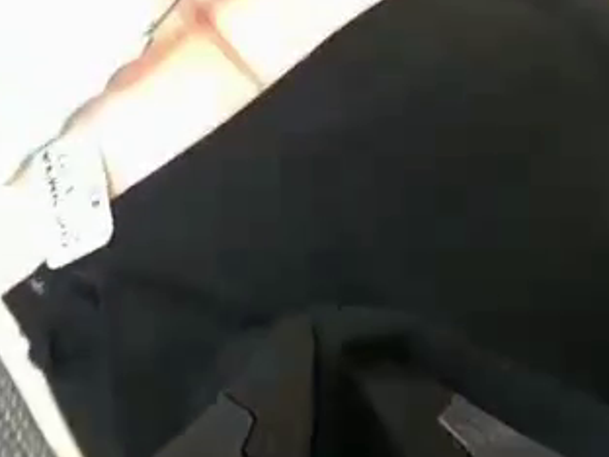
Operator: How far does the white tag at (67, 166) extend at its longest?
Robot: The maximum extent of the white tag at (67, 166) is roughly 4.6 centimetres.
Operator: What distance is the white tag at (67, 166) from the camera at?
Robot: The white tag at (67, 166) has a depth from the camera of 24.8 centimetres.
